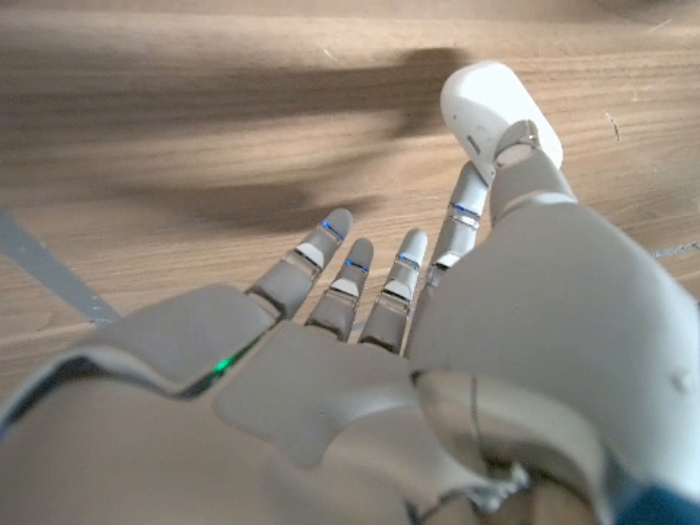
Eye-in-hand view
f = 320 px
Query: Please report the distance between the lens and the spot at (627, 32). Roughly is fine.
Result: approx. 163 mm
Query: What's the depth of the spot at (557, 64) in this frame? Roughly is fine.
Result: approx. 170 mm
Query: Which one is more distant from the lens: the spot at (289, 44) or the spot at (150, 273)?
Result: the spot at (150, 273)
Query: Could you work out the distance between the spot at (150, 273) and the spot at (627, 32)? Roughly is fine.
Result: approx. 317 mm
